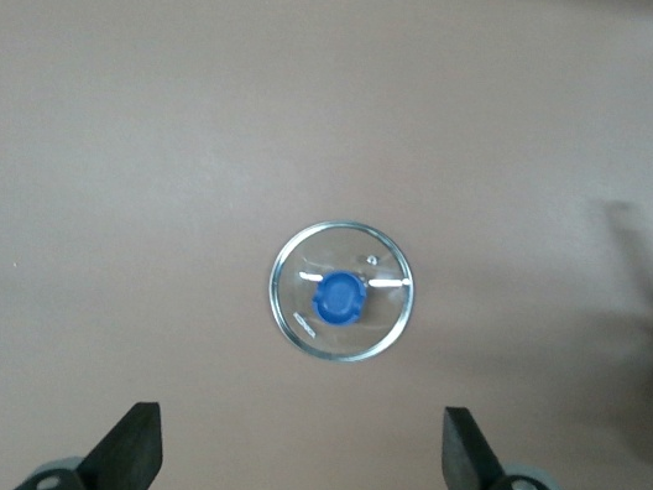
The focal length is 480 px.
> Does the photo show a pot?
no
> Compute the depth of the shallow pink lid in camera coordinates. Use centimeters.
not in this picture
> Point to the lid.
(343,290)
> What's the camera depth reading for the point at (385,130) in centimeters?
57.4 cm
